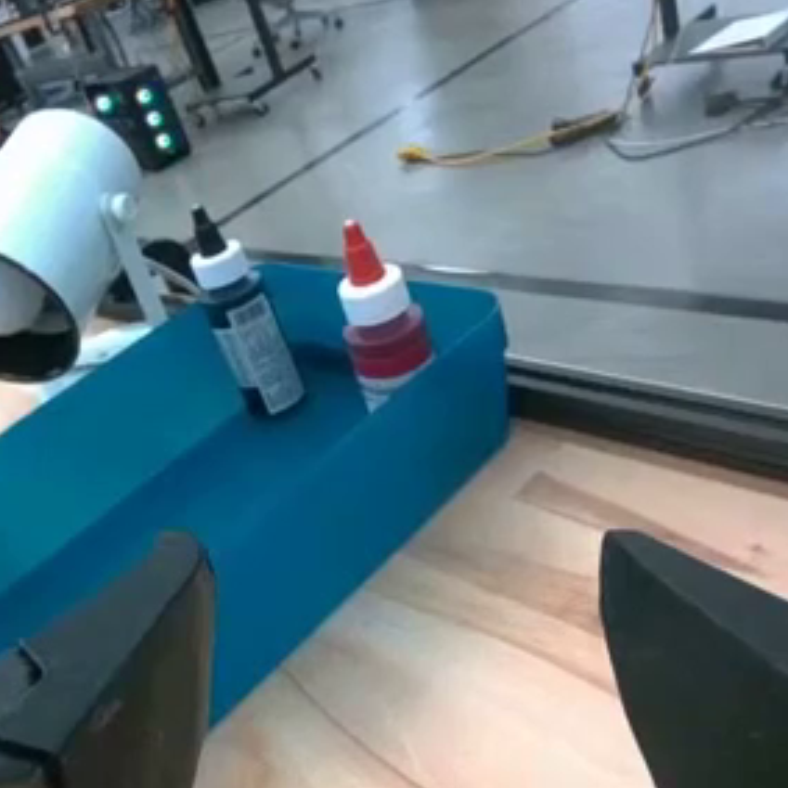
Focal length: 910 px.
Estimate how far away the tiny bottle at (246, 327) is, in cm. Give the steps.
Real size ≈ 11.7 cm
Endpoints: (194, 211), (284, 412)
Size in the image = √((284 − 194)² + (412 − 211)²) = 220 px
Depth = focal length × real size / size in the image = 910 × 11.7 / 220 = 48.4 cm
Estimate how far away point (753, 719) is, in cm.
7.4
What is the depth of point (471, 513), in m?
0.38
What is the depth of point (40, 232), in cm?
50.5
